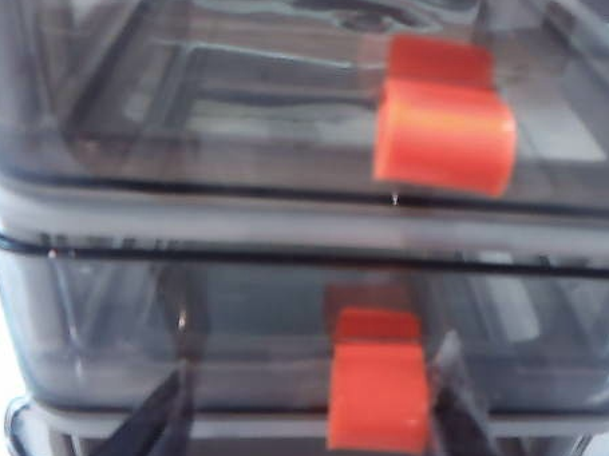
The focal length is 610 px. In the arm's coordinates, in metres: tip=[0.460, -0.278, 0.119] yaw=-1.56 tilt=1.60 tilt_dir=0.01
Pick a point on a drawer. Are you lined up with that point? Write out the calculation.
Drawer: at (358, 349)
Where the gripper would land if lowered straight down: below the image
Offset right in the image ≈ 0.008 m
Offset up in the image ≈ 0.016 m
Image right, in the arm's axes = (cos(yaw), sin(yaw)) = (cos(-1.56), sin(-1.56)) = (0.011, -1.000)
Image up, in the arm's axes = (-sin(yaw), cos(yaw)) = (1.000, 0.011)
Move = offset right × image right + offset up × image up = 0.008 × (0.011, -1.000) + 0.016 × (1.000, 0.011) = (0.016, -0.008) m
Goal = tip + move = (0.460, -0.278) + (0.016, -0.008) = (0.476, -0.286) m
Distance to move = √(0.016² + (-0.008)²) = 0.018 m
Lined up (within 0.02 m)? 0.018 < 0.02, so yes
